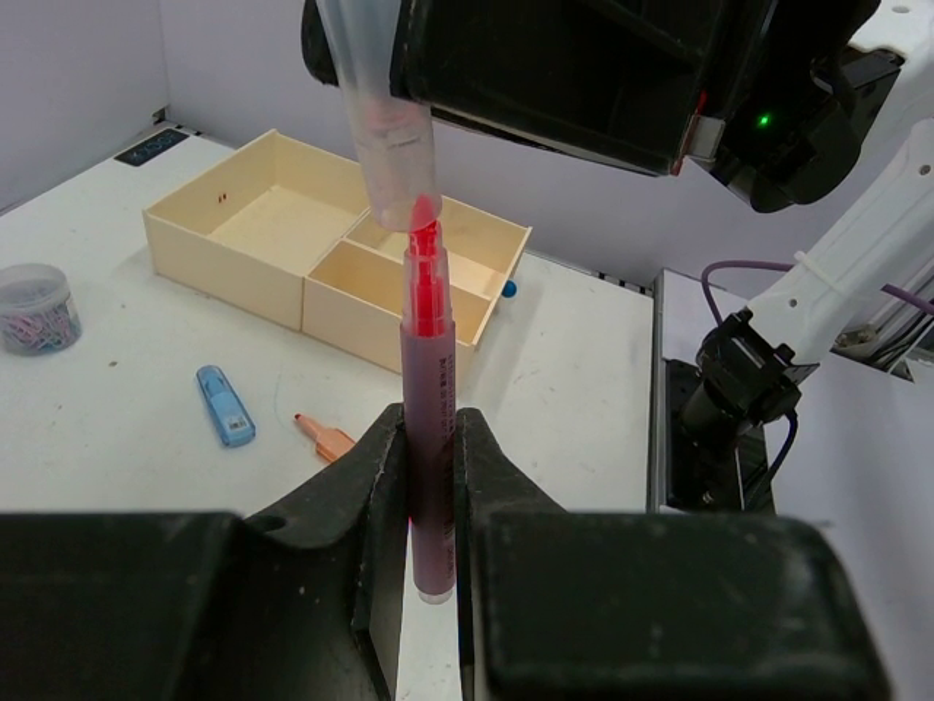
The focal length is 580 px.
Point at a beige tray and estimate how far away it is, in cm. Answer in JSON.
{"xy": [270, 232], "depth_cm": 65.8}
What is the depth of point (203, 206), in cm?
60.4
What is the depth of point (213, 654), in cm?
3.7
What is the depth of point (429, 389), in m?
0.118
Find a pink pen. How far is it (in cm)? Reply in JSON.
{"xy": [426, 335], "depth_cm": 11.1}
